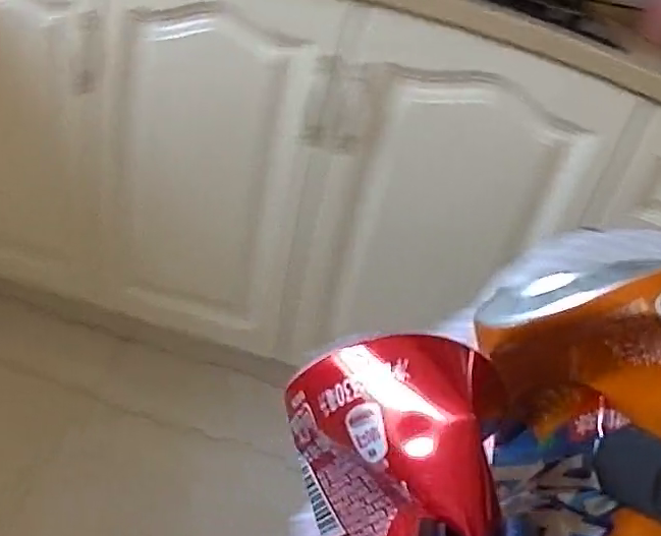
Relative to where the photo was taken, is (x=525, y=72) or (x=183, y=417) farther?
(x=183, y=417)

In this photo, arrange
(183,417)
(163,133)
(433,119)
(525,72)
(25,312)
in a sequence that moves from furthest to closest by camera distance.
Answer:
1. (25,312)
2. (183,417)
3. (163,133)
4. (433,119)
5. (525,72)

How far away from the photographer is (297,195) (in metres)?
0.984

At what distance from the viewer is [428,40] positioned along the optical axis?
0.802 metres

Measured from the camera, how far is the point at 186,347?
123.8 cm

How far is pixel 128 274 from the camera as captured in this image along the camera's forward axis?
115.9 cm

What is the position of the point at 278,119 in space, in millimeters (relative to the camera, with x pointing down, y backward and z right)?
(-222, -922, -83)

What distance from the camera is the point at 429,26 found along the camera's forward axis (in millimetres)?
791

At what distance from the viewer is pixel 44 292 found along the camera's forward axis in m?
1.261

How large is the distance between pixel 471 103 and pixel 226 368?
71.7 centimetres

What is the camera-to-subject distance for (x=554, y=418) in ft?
0.493

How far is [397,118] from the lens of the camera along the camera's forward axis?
87.4 cm

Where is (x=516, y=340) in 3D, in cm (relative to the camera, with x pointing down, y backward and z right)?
(1.8, -15.4, 4.7)

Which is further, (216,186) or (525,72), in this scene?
(216,186)

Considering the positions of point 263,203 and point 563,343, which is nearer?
point 563,343

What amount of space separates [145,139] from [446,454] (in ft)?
3.190

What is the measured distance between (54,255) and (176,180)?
1.167 ft

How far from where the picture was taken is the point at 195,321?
1.178m

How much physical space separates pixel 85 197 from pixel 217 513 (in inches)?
23.71

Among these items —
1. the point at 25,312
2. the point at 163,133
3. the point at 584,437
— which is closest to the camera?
the point at 584,437

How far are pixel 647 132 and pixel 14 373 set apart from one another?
1.197 meters

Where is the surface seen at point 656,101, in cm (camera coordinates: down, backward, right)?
(-24.4, -75.1, 42.4)

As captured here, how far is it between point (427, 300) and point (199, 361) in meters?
0.506
